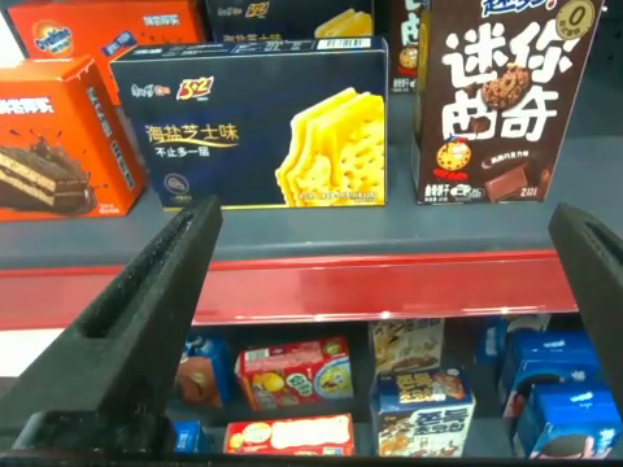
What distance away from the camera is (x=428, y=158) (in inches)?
10.70

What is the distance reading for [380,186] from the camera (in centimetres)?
28.9

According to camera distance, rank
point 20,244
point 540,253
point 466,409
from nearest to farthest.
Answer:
point 540,253 < point 20,244 < point 466,409

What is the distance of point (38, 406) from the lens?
0.221ft

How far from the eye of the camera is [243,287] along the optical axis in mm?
279

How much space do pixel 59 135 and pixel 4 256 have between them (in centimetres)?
9.1

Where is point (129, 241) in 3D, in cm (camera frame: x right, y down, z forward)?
(-12.4, 0.6, 30.5)

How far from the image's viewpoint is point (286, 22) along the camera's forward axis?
1.399 feet

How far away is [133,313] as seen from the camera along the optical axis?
0.291ft

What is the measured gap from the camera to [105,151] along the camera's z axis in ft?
0.993

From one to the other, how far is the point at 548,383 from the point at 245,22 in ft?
1.763

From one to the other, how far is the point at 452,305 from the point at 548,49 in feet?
0.528

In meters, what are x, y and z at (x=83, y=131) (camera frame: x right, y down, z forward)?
(-0.143, -0.065, 0.285)

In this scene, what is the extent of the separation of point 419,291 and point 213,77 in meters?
0.180

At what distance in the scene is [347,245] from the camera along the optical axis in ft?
0.900

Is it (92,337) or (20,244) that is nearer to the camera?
(92,337)

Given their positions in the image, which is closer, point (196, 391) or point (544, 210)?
point (544, 210)

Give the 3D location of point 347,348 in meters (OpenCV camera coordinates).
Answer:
(0.053, 0.165, 0.604)

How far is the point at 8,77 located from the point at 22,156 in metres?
0.054

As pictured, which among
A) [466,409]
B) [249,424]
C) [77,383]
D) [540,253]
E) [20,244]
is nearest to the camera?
[77,383]

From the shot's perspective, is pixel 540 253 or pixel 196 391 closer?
pixel 540 253

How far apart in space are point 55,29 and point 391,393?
1.680ft

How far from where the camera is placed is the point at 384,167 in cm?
28.0
